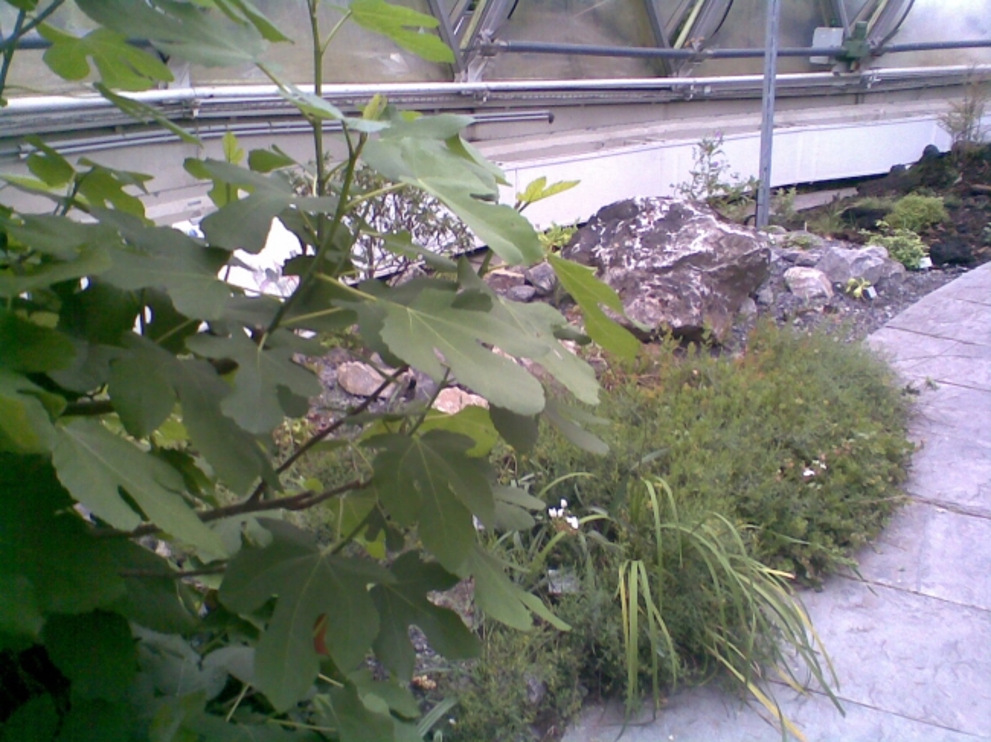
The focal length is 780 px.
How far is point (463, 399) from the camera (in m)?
4.047
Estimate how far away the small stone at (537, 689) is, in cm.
241.5
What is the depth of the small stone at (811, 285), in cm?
623.8
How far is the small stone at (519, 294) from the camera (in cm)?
570.3
